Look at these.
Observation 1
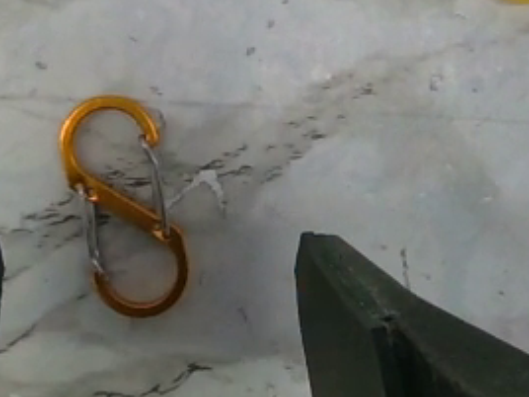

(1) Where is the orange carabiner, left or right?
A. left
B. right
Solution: A
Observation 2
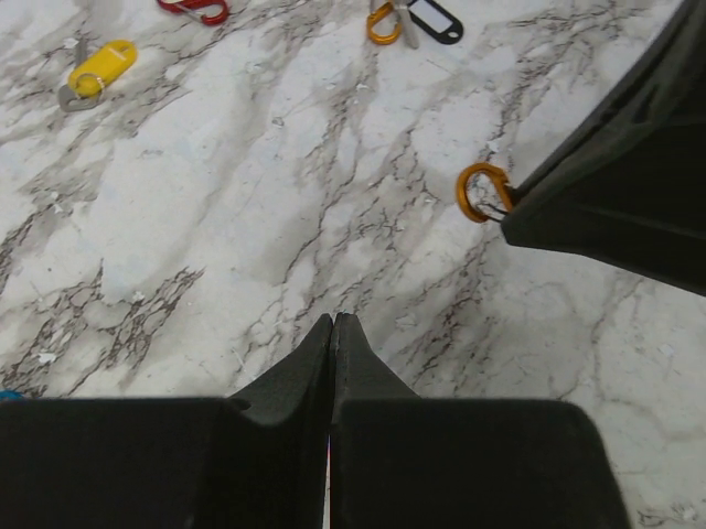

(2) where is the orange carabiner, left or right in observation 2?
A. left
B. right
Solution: B
